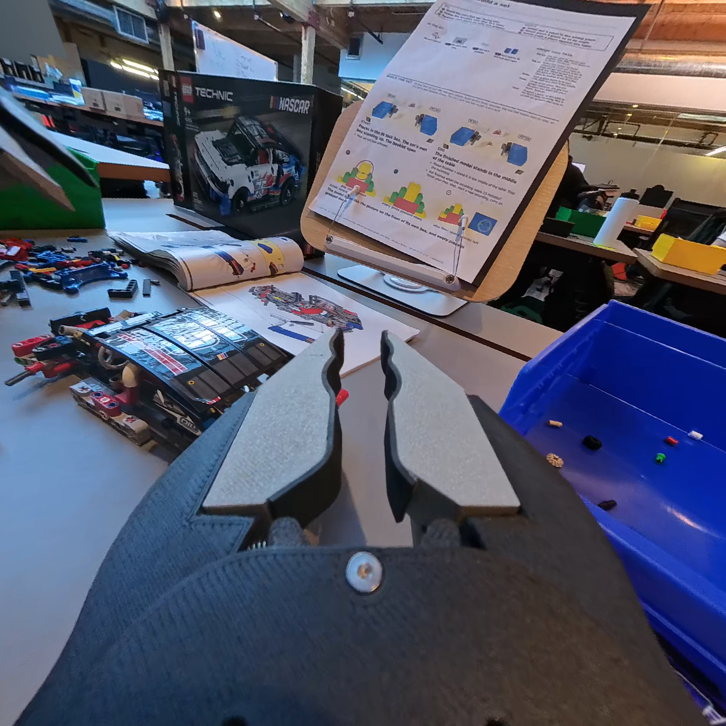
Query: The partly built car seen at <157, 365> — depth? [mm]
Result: 173
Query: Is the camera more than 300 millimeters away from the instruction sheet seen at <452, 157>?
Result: yes
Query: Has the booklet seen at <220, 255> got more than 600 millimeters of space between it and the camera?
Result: no
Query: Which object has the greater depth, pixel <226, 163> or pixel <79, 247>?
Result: pixel <226, 163>
